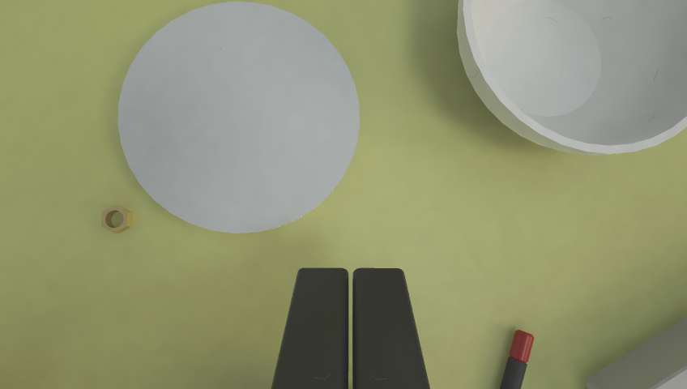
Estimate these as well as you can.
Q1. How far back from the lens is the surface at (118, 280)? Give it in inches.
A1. Looking through the camera, the surface at (118, 280) is about 6.4 in away.

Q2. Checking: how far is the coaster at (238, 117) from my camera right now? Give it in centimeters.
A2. In this image, the depth of the coaster at (238, 117) is roughly 17.1 cm.

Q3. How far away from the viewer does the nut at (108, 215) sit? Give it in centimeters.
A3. In this image, the depth of the nut at (108, 215) is roughly 16.3 cm.

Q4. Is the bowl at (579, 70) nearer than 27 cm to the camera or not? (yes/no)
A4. yes

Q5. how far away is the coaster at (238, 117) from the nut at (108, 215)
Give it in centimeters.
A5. A string stretched from the nut at (108, 215) to the coaster at (238, 117) would measure 6.4 cm.

